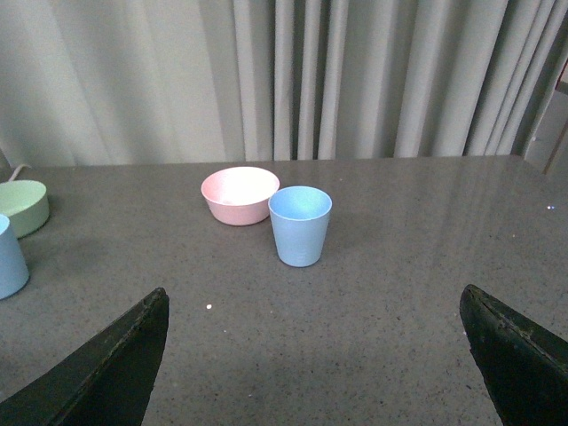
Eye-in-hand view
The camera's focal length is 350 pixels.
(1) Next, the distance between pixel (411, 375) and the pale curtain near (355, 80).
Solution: about 51.2 centimeters
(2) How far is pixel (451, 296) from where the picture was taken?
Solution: about 40.5 centimeters
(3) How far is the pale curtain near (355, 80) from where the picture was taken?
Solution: about 64.6 centimeters
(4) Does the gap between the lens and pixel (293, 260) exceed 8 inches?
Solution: yep
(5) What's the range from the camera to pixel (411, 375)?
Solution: about 32.4 centimeters
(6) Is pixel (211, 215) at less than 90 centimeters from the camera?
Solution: yep
